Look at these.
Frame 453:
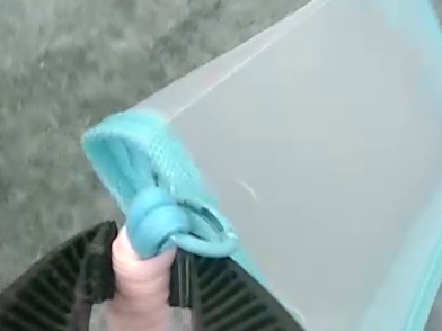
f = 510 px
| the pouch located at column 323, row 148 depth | 24cm. |
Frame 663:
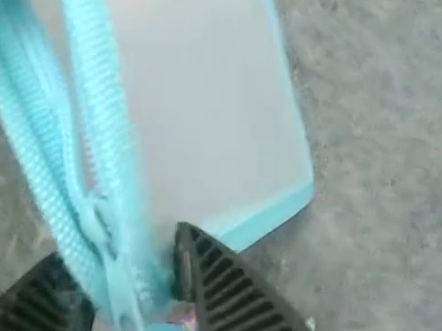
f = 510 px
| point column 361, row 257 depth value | 31cm. |
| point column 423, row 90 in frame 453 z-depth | 28cm. |
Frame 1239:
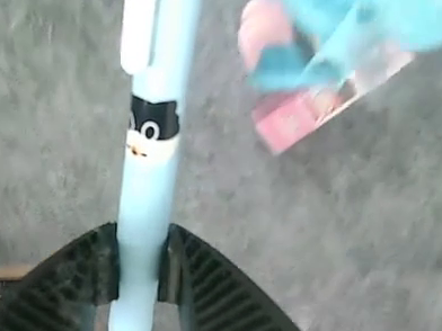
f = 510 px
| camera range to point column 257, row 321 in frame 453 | 10cm. |
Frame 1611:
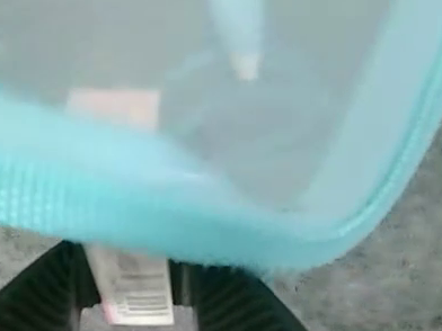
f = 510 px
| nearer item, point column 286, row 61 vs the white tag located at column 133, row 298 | The white tag located at column 133, row 298. |
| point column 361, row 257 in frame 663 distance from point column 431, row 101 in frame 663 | 12cm. |
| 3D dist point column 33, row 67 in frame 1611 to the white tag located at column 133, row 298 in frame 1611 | 8cm. |
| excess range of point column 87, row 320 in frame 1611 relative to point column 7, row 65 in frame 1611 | 7cm. |
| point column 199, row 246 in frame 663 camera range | 12cm. |
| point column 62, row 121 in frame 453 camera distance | 24cm. |
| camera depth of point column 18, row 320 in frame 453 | 9cm. |
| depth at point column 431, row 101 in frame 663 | 35cm. |
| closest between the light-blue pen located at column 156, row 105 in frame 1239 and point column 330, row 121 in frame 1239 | The light-blue pen located at column 156, row 105 in frame 1239. |
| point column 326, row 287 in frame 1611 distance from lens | 22cm. |
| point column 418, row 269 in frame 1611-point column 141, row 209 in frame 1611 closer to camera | Point column 141, row 209 in frame 1611. |
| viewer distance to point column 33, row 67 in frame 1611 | 16cm. |
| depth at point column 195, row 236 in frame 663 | 12cm. |
